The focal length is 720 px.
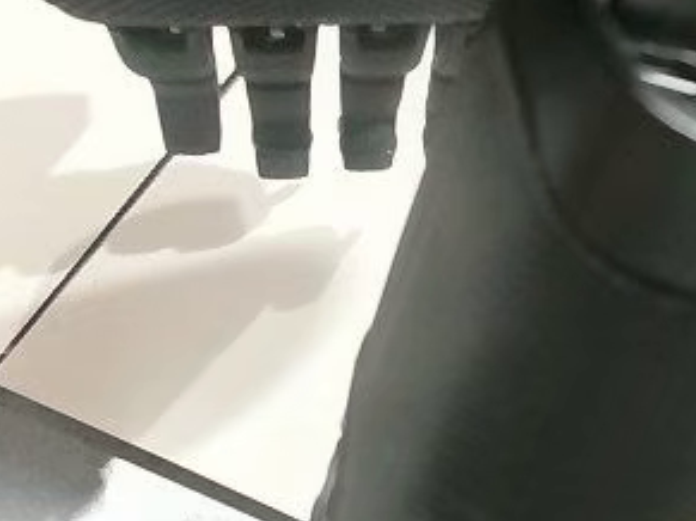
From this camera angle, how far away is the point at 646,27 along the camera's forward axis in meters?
0.051

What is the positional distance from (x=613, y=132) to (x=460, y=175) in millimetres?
14

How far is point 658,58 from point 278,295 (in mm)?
350

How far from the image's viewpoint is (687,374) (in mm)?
50

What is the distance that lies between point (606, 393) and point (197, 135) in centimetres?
11.6

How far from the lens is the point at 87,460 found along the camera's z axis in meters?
0.639

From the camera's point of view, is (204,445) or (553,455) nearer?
(553,455)

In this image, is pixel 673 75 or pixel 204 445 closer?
pixel 673 75

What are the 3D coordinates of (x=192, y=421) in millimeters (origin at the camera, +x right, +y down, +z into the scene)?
(-111, 116, 541)

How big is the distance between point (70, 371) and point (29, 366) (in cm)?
3.2

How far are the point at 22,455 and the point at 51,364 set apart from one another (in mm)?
153

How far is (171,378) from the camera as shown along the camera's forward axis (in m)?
0.487

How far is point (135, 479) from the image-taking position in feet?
2.149

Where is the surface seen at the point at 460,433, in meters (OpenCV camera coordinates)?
(0.010, 0.014, 0.062)

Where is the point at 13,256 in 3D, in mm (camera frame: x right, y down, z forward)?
(-179, -2, 399)

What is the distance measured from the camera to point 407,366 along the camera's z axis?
6.5 cm

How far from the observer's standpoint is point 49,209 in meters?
0.361

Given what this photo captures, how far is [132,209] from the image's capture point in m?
0.352

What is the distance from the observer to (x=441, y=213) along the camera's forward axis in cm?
5.9
